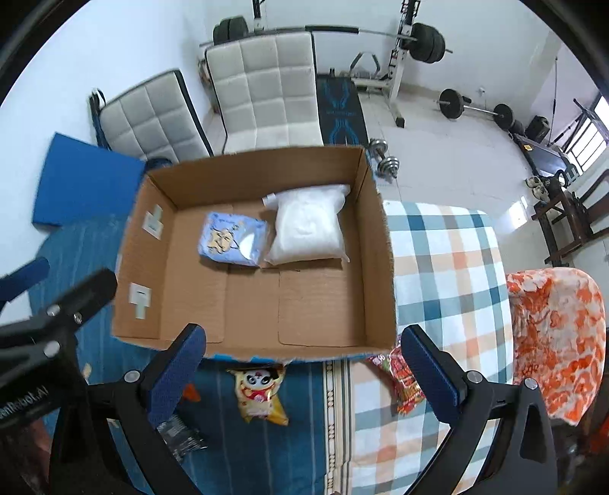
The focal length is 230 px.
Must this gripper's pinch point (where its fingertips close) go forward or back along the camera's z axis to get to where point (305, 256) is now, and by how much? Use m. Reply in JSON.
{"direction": "forward", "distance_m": 0.178}

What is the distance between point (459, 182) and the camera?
124.6 cm

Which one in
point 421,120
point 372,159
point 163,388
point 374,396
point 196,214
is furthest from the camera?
point 421,120

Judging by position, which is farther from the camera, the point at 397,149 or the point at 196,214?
the point at 397,149

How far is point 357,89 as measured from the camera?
5.209ft

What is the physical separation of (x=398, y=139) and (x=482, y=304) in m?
1.437

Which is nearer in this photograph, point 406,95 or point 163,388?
point 163,388

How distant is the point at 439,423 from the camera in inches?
9.76

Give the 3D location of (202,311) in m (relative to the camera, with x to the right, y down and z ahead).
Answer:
(-0.151, 0.079, 0.325)

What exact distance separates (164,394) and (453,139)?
2068 mm

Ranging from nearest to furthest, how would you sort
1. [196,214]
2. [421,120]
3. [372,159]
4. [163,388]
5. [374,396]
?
[163,388] < [374,396] < [196,214] < [372,159] < [421,120]

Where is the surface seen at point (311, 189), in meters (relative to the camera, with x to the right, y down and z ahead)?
(0.012, -0.100, 0.329)

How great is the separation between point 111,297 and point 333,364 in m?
0.277

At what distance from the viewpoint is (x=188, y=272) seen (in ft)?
1.134

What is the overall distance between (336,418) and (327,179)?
1.134 ft

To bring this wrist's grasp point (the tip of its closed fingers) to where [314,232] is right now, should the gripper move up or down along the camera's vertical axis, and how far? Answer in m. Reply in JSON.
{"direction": "up", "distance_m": 0.070}

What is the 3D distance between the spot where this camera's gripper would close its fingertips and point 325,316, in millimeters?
193

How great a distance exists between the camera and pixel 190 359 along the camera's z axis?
0.089 m

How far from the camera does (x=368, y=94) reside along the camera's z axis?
5.170ft

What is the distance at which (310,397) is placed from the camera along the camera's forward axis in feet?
0.923

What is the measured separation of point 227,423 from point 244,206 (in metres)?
0.344

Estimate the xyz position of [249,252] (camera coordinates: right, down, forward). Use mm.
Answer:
(-73, -8, 318)

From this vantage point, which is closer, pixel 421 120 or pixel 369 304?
pixel 369 304

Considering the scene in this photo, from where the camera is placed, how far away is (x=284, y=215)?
30.8 centimetres

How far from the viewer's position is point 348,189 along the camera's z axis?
1.093 feet

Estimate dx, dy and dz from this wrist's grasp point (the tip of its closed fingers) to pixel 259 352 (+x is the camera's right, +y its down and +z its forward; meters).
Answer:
(-0.056, 0.084, 0.150)

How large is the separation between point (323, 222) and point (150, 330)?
0.997 ft
